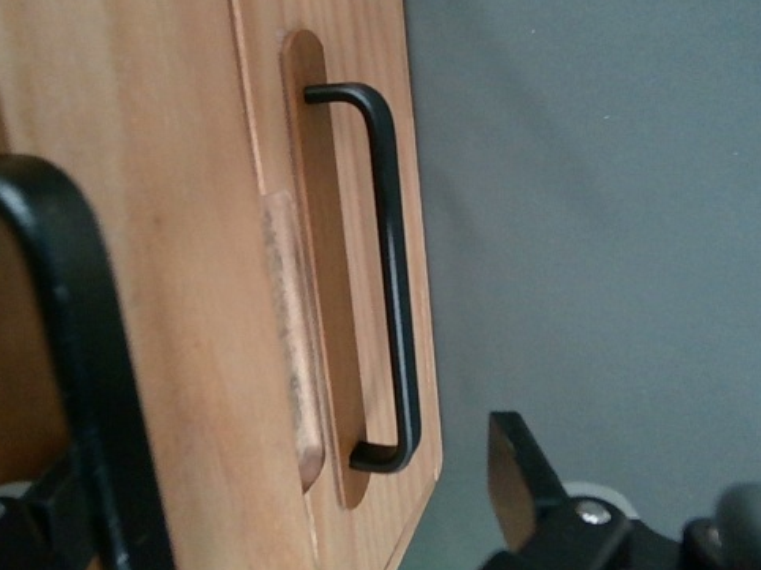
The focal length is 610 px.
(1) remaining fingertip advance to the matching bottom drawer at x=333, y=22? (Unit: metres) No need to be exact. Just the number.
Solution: 0.13
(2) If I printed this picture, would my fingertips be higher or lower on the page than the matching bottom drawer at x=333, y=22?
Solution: lower
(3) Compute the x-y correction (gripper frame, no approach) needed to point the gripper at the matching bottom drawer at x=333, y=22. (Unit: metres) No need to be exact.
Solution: 0.01 right, 0.12 up
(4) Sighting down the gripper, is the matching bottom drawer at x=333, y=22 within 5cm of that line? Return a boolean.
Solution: false
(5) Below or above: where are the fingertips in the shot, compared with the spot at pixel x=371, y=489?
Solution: above
